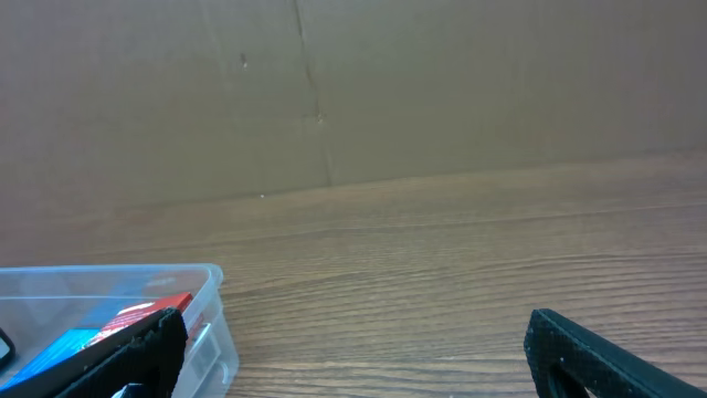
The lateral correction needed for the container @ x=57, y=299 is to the left.
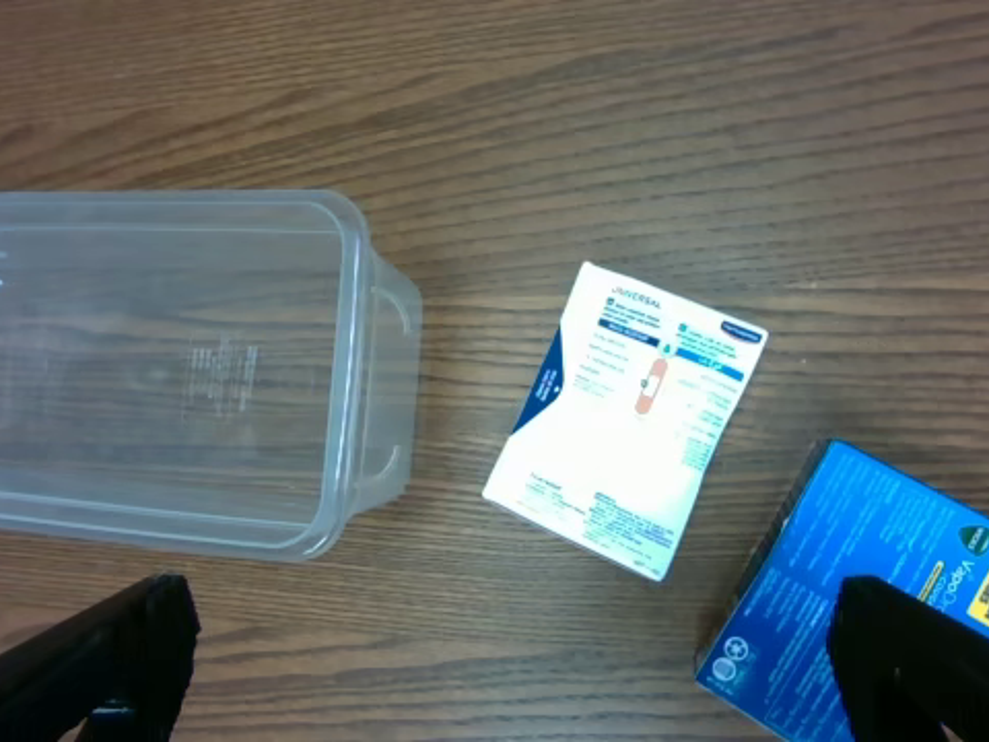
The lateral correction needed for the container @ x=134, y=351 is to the left.
